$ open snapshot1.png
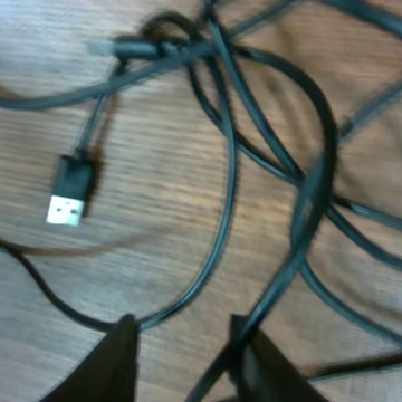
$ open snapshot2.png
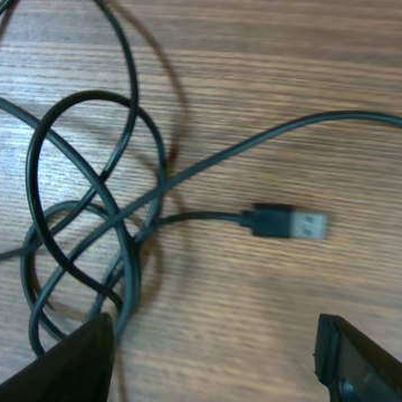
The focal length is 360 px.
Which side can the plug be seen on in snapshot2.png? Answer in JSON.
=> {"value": "right"}
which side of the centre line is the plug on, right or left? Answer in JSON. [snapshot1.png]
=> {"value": "left"}
